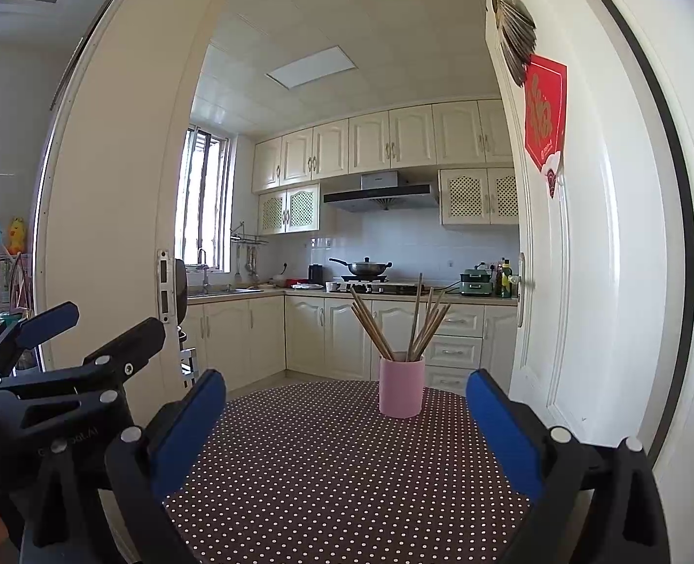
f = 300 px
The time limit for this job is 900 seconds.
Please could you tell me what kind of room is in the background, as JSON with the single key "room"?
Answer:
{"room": "kitchen"}
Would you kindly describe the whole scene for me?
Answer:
The view looks through a doorway into a bright room with cream cabinets, a countertop and a stove under a dark hood. In the foreground, a pink container of thin sticks stands on a dotted surface. Black gripper parts with blue pads reach in from both sides.
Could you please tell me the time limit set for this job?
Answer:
900 seconds
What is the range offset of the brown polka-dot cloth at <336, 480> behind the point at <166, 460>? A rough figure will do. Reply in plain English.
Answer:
The brown polka-dot cloth at <336, 480> is farther by 25 cm.
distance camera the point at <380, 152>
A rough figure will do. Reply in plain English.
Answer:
It's about 217 cm away.
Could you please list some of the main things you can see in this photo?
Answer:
I can see a holder of wooden sticks, cabinets, a range hood, a wok on a stove, a window and a red hanging decoration.
